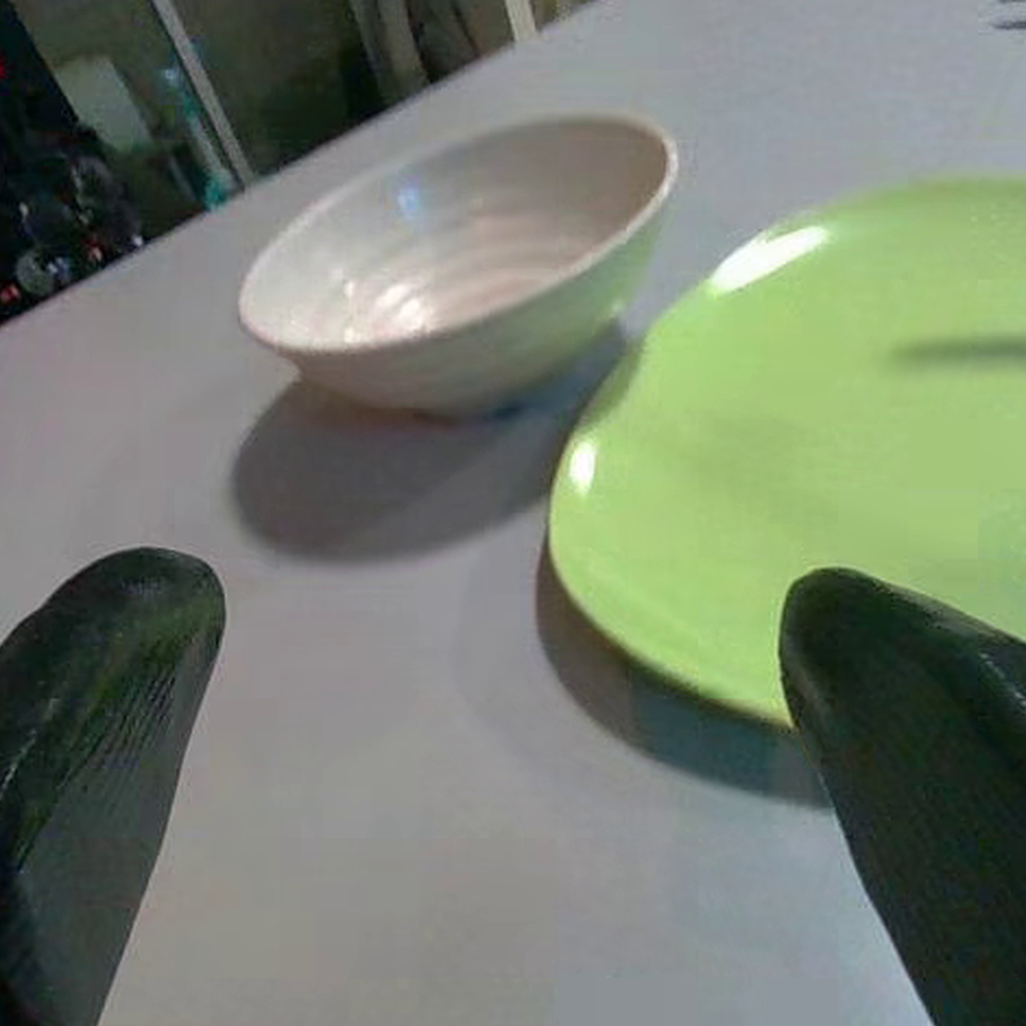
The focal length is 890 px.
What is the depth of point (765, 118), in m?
0.40
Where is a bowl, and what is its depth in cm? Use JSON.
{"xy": [450, 260], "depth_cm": 34.5}
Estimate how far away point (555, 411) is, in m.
0.29
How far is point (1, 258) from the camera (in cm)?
85.3
